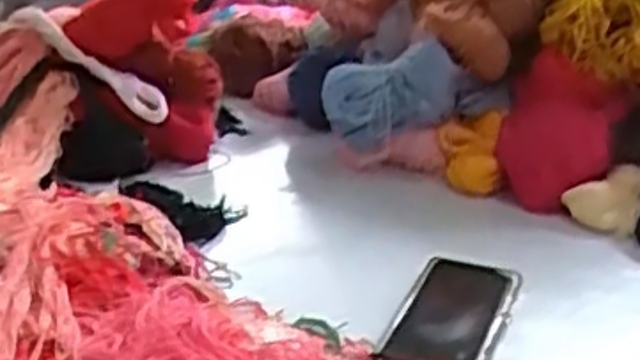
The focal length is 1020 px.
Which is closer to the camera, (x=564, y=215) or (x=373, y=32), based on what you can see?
(x=564, y=215)

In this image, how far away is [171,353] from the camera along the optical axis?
0.519 metres

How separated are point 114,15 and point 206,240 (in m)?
0.273

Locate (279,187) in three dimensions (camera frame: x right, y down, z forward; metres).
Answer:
(-0.040, 0.007, 1.002)

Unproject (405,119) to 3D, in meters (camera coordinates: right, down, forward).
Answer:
(0.083, -0.059, 0.989)

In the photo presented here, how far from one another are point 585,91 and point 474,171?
129 millimetres

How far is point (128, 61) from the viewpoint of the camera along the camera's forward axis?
100.8cm

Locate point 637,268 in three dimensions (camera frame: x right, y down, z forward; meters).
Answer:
(0.270, 0.075, 0.861)

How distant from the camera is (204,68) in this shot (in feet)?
3.360

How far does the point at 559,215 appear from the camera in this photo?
0.940m

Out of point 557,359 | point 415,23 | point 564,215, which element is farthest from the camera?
point 415,23

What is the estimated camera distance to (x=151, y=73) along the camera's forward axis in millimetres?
1025

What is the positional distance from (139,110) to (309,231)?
0.771 feet

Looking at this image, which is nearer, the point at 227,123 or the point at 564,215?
the point at 564,215

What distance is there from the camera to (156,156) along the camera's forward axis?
0.991 m

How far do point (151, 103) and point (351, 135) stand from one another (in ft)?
0.659

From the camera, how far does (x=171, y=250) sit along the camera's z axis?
0.789 m

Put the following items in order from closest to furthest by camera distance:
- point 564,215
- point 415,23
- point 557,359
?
point 557,359 < point 564,215 < point 415,23

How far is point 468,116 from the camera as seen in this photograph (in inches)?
40.03

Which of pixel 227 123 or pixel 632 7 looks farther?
pixel 227 123

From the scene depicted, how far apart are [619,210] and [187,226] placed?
0.388m

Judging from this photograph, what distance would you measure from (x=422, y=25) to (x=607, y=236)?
0.285 meters

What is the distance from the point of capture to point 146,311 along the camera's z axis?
563 mm
